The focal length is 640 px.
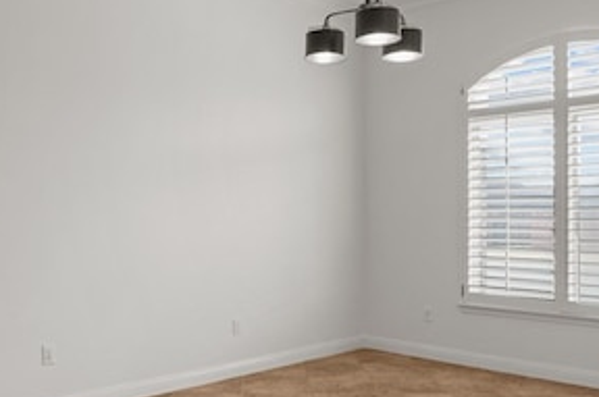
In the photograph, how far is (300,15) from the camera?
5.73 meters

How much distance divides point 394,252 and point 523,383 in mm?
1599

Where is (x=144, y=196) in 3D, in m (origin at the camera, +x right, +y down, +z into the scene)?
(-1.09, -0.01, 4.42)

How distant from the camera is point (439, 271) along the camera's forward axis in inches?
225

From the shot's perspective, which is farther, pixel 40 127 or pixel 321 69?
pixel 321 69

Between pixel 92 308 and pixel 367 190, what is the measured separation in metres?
3.03

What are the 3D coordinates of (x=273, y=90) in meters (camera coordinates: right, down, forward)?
(-0.24, -0.90, 5.47)

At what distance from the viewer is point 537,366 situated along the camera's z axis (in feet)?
16.9

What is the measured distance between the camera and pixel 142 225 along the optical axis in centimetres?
440

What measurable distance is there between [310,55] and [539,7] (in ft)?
8.44

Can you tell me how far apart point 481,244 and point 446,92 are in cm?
135

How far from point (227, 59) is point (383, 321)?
279 centimetres

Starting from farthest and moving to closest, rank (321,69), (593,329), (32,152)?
1. (321,69)
2. (593,329)
3. (32,152)

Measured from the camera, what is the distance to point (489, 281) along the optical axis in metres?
5.45

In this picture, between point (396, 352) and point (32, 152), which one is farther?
point (396, 352)

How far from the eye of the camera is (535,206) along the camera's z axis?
206 inches

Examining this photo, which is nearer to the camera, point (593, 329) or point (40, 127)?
point (40, 127)

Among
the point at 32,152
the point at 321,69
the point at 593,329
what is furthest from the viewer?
the point at 321,69

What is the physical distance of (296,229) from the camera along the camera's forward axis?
5589mm

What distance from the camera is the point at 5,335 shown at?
11.9 ft

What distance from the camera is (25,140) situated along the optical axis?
3.78 meters

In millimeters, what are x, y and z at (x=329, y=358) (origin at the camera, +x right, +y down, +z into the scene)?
(252, 1421, 5681)

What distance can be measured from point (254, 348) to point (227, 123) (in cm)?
182
